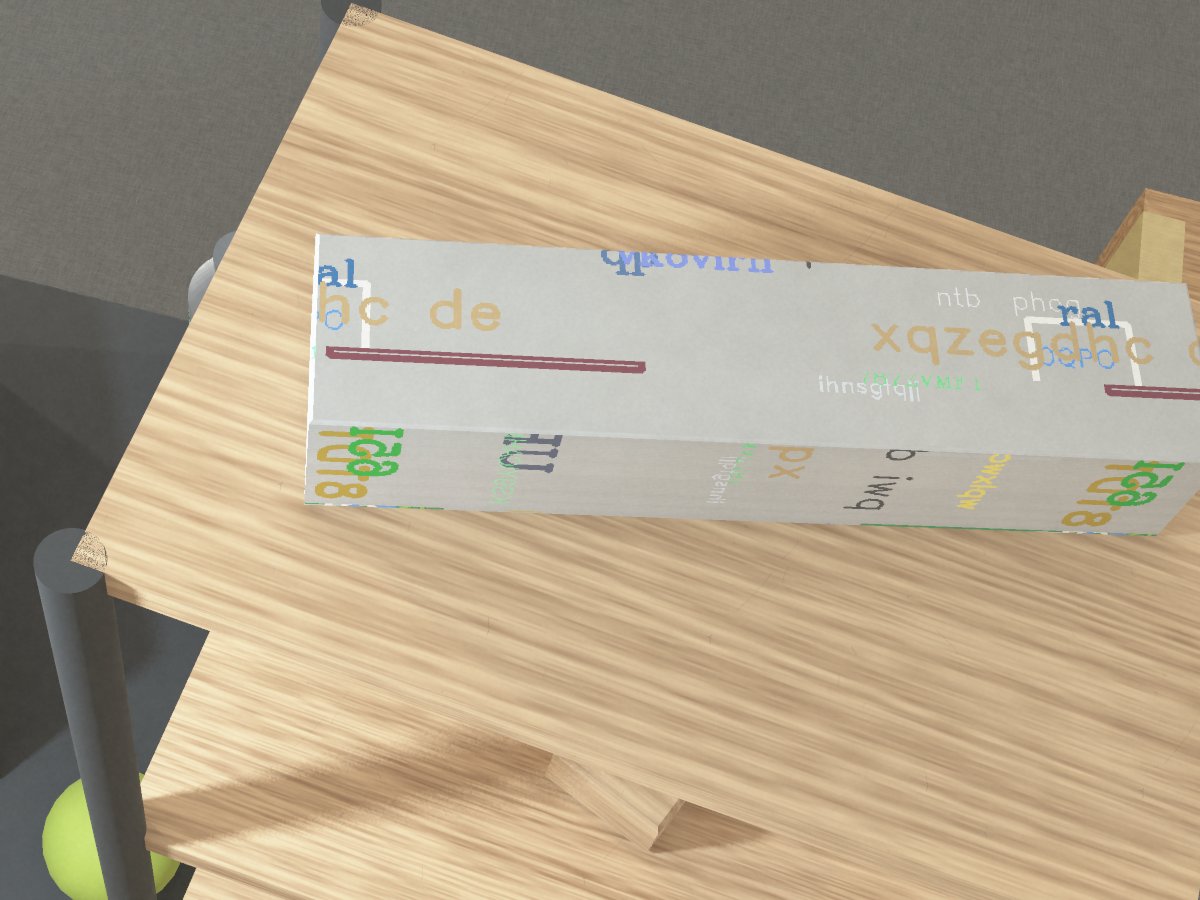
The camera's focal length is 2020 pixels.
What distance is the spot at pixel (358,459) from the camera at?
~43.2 centimetres

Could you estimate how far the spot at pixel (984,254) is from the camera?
~51.3 centimetres

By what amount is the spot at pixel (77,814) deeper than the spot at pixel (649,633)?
~49.7 centimetres

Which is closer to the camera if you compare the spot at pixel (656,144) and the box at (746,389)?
the box at (746,389)

